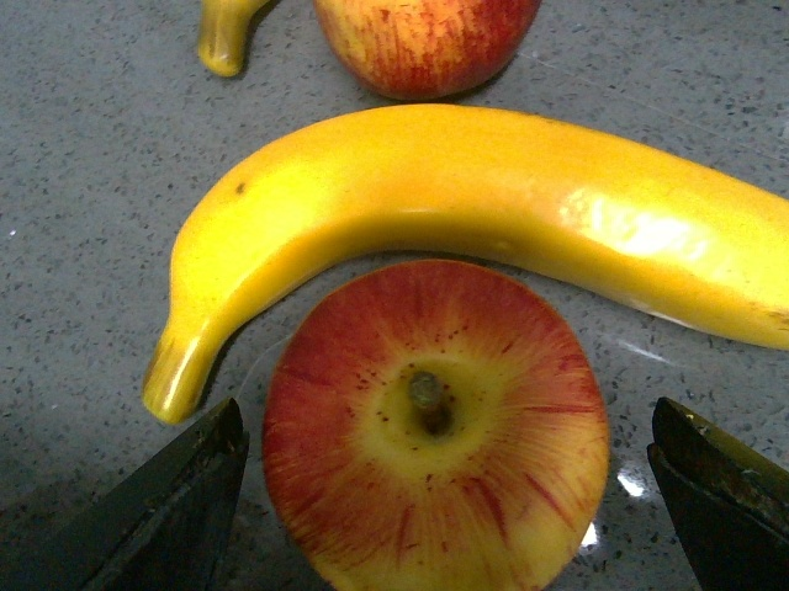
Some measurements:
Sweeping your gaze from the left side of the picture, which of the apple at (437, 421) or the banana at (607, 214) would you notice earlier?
the apple
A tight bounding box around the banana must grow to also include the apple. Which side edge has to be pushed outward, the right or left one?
left
